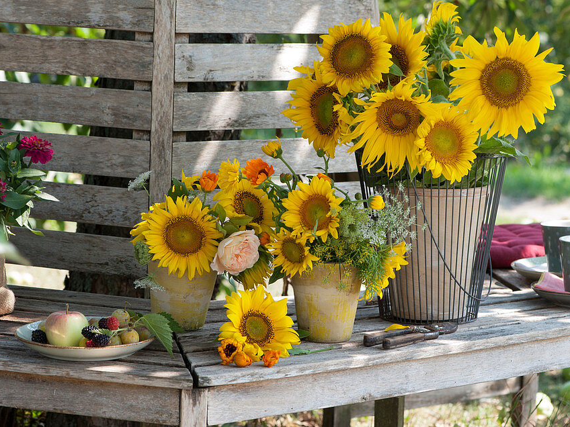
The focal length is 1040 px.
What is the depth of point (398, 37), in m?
1.498
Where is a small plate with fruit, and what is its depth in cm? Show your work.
Location: (85, 336)
Opposite edges: (15, 334), (154, 338)
Apparent size = √((154 - 15)² + (338 - 334)²) = 139 px
Actual size ≈ 19.0 cm
Depth = focal length × actual size / apparent size = 1040 × 19.0 / 139 = 142.2 cm
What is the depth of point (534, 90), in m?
1.461
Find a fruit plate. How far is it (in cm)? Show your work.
Location: (78, 350)
Opposite edges: (14, 334), (148, 344)
Apparent size = √((148 - 14)² + (344 - 334)²) = 134 px
Actual size ≈ 18.3 cm
Depth = focal length × actual size / apparent size = 1040 × 18.3 / 134 = 142.0 cm
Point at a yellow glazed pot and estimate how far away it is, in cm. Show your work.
Location: (327, 301)
Opposite edges: (323, 343), (331, 263)
Apparent size = √((331 - 323)² + (343 - 263)²) = 80 px
Actual size ≈ 11.6 cm
Depth = focal length × actual size / apparent size = 1040 × 11.6 / 80 = 150.8 cm
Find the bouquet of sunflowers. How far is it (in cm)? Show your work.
Location: (421, 95)
Opposite edges: (290, 101), (552, 92)
Apparent size = √((552 - 290)² + (101 - 92)²) = 262 px
Actual size ≈ 37.1 cm
Depth = focal length × actual size / apparent size = 1040 × 37.1 / 262 = 147.3 cm
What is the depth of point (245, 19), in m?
1.890
